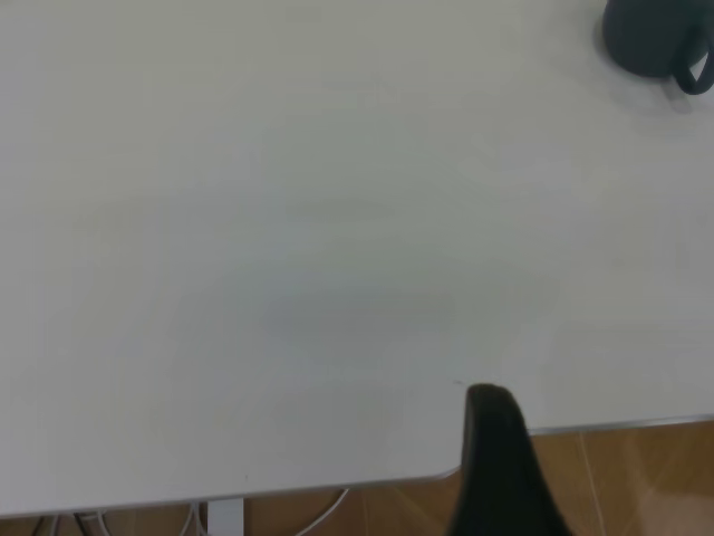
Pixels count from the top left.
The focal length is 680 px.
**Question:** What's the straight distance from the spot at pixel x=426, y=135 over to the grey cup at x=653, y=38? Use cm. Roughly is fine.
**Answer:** approx 18 centimeters

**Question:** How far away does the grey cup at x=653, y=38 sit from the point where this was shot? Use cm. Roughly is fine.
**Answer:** I'd say 52 centimeters.

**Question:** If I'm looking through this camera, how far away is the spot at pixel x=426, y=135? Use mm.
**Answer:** 529 millimeters.

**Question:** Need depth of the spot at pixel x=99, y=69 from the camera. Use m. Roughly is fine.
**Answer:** I'd say 0.56 meters.

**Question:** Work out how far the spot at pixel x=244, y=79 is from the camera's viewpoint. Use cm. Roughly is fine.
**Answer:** Estimated at 55 centimeters.

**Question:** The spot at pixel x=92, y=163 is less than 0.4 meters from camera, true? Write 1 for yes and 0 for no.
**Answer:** 0

